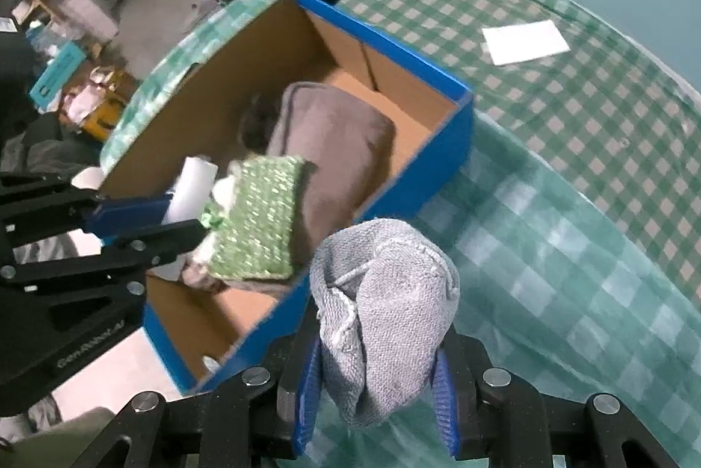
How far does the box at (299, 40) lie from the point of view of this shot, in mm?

Depth: 372 mm.

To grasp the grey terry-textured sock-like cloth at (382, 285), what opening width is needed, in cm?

Probably around 3.9 cm.

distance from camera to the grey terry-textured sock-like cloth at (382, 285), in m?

That's 0.103 m.

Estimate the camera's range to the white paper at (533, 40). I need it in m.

Roughly 0.740 m.

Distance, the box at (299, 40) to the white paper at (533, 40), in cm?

I'd say 61.9 cm.

